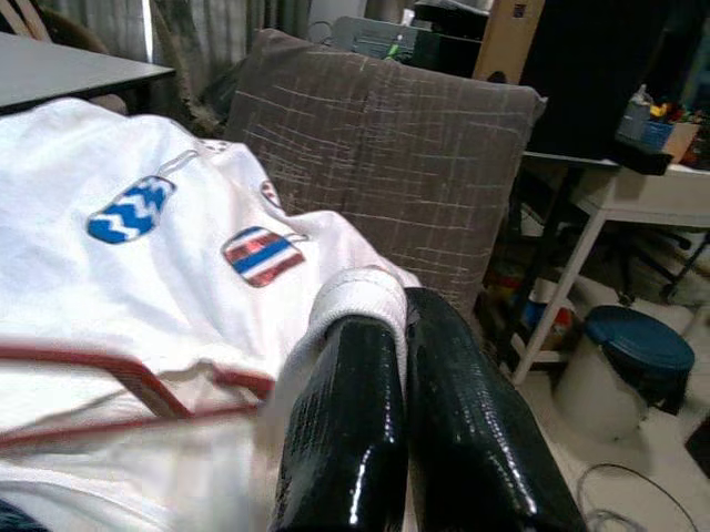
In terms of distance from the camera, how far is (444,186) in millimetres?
487

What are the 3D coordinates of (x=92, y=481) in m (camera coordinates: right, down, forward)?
(-0.090, 0.075, 0.153)

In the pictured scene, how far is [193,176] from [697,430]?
4.786ft

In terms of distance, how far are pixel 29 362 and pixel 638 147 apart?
1.069 m

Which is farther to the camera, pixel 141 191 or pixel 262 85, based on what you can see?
pixel 262 85

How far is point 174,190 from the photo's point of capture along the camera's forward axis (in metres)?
0.258

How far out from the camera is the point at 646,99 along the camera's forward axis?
97.7cm

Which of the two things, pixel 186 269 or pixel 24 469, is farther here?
pixel 186 269

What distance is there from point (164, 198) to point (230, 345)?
0.344 feet

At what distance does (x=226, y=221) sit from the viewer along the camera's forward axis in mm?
249

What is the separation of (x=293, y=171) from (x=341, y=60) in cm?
14.5

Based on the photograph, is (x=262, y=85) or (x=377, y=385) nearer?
(x=377, y=385)

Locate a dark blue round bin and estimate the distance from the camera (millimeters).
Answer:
(628, 355), 1044 millimeters

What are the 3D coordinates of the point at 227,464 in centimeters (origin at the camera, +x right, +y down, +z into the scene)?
(-4.8, 7.6, 16.8)

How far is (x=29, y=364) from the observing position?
7.23 inches

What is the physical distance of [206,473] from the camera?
16.5cm

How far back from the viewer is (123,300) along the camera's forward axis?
0.700 ft

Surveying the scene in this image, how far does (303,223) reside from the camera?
28.7 cm
